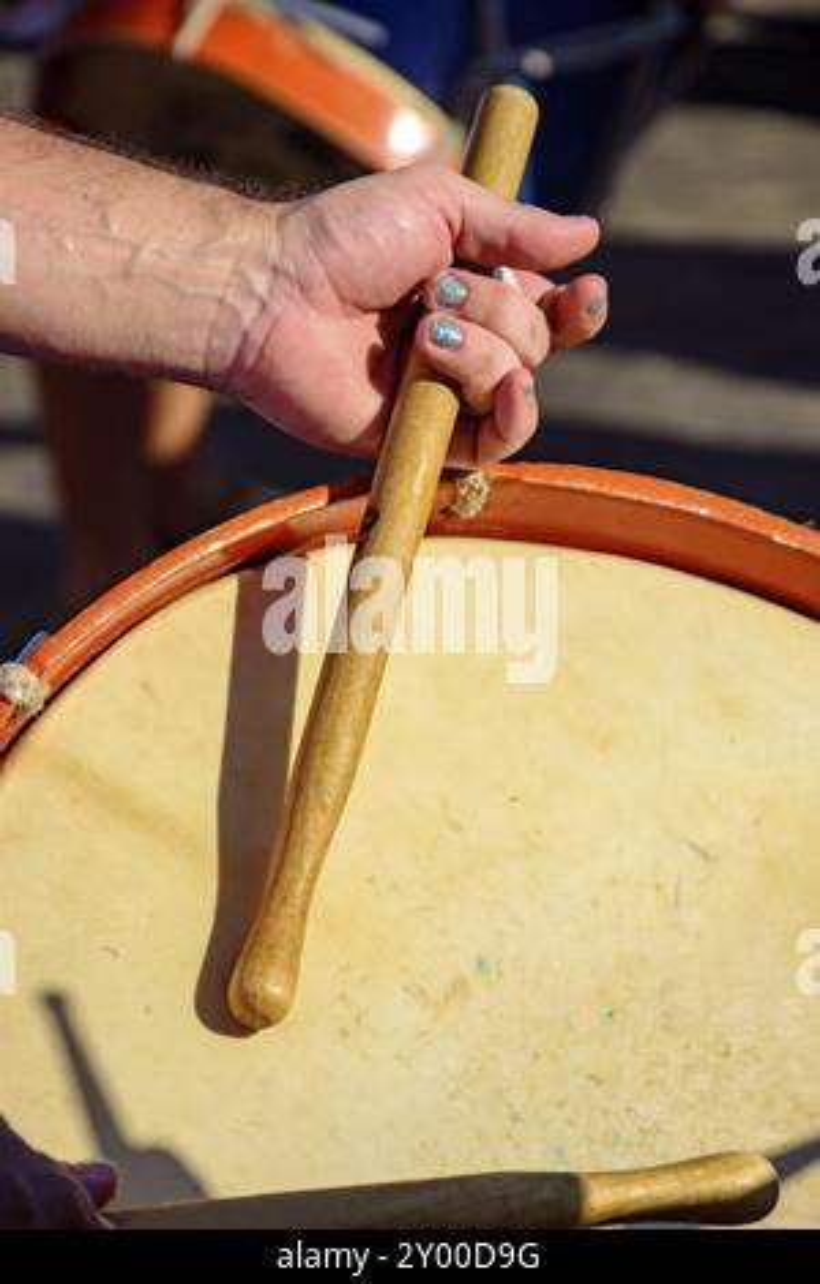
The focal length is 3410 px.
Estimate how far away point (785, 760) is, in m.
1.193
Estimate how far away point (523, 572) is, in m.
1.220
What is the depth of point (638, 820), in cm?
117.9
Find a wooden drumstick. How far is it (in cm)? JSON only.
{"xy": [362, 667], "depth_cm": 115.5}
